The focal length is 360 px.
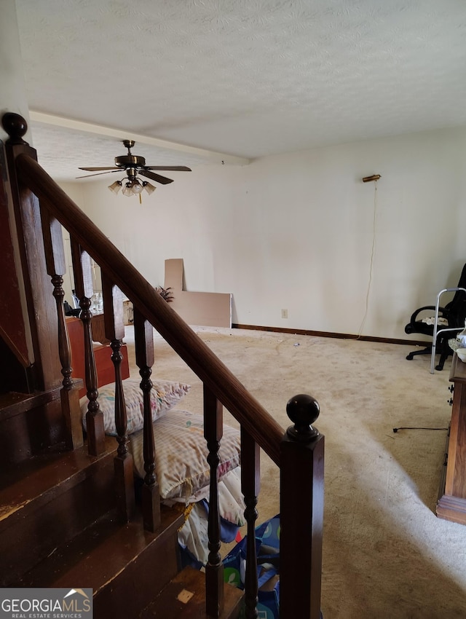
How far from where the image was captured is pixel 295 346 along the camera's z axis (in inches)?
180

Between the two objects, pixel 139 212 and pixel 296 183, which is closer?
pixel 296 183

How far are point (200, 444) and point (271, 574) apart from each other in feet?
1.50

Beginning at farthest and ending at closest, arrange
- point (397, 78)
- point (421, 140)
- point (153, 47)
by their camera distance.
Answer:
point (421, 140)
point (397, 78)
point (153, 47)

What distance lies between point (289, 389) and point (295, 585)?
258 cm

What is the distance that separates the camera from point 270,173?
16.1 feet

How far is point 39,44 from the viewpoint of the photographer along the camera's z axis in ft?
6.22

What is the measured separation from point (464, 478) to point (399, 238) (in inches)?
122

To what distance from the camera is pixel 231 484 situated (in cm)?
143

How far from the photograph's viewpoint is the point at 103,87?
2463mm

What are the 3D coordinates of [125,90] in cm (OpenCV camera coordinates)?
(-75, -153, 254)

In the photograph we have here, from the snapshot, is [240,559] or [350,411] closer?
[240,559]

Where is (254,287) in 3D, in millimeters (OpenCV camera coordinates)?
(317, -327, 5367)

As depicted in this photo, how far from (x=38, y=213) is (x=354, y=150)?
415 centimetres

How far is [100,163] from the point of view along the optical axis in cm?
502

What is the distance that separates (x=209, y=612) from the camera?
94 cm

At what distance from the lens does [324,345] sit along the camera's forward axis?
4.55 metres

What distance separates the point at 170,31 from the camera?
181 centimetres

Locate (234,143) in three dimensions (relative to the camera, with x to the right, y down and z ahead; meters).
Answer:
(0.01, -1.88, 4.12)

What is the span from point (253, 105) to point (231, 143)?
1245 mm

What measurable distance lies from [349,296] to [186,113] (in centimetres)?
289

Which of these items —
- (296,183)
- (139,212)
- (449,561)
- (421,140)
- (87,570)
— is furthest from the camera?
(139,212)

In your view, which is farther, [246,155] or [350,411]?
[246,155]
